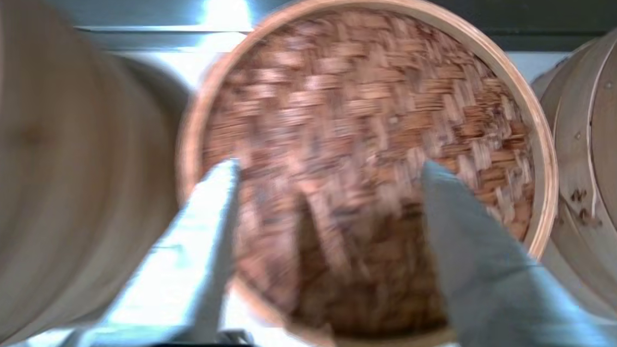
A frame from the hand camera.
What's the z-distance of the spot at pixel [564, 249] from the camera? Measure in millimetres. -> 264mm
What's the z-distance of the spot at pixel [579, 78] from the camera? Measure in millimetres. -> 236mm
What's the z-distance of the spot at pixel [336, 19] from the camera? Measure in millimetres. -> 267mm
